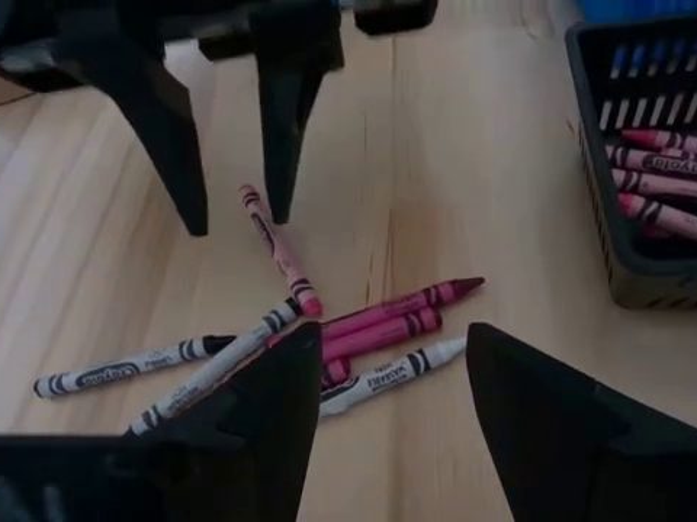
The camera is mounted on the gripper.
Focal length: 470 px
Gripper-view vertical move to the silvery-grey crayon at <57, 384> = Down.
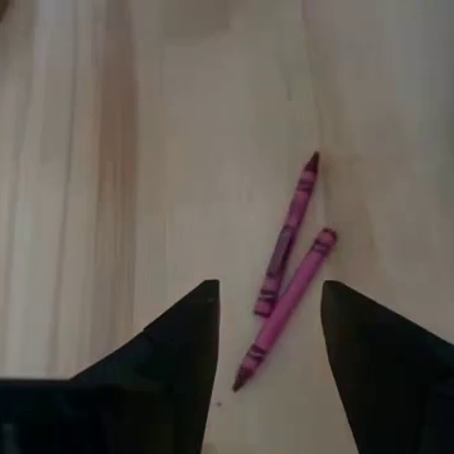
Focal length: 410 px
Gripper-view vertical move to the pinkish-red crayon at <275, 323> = Down.
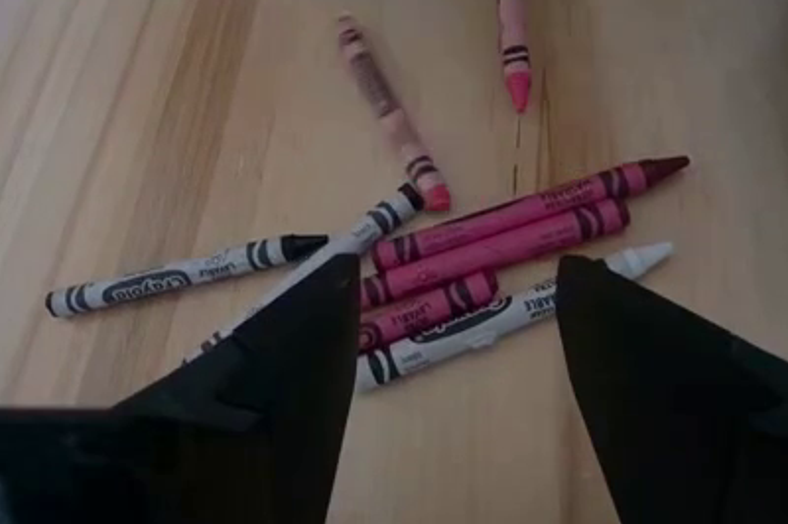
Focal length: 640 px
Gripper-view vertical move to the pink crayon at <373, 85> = Up.
